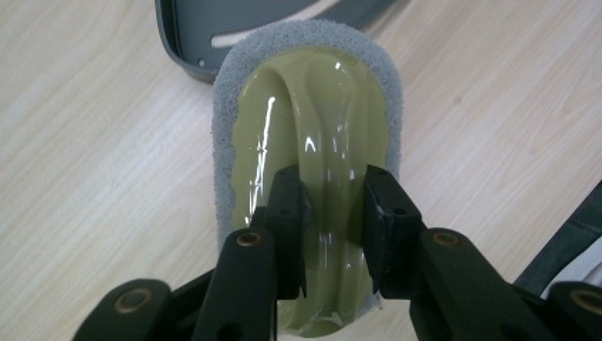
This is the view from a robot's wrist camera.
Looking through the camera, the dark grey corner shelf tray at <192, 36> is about 20.1 centimetres away.
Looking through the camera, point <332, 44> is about 11.1 centimetres away.
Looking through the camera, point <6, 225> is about 20.3 centimetres away.
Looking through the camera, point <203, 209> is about 22.2 centimetres away.
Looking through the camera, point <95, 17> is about 19.7 centimetres away.
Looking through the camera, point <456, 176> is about 25.2 centimetres away.
